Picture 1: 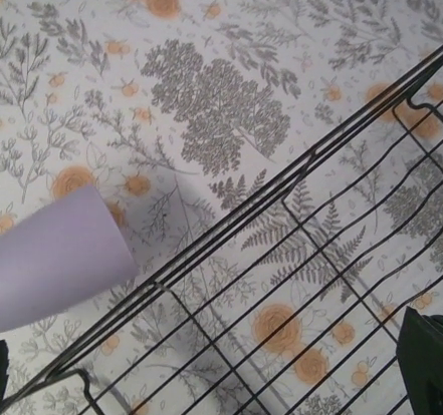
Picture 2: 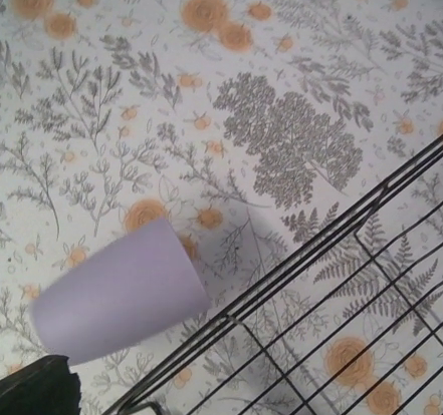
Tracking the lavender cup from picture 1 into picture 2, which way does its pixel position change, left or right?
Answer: Right
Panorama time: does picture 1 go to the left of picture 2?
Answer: No
